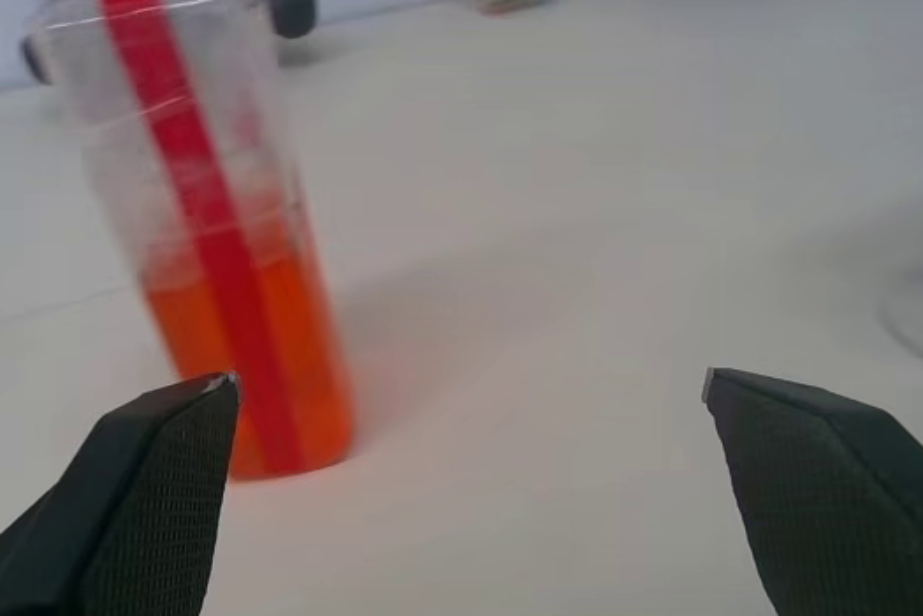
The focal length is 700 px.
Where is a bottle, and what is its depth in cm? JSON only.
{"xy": [155, 37], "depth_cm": 14.7}
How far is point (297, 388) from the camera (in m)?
0.192
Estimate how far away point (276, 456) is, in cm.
19.8
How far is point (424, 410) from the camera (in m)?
0.217
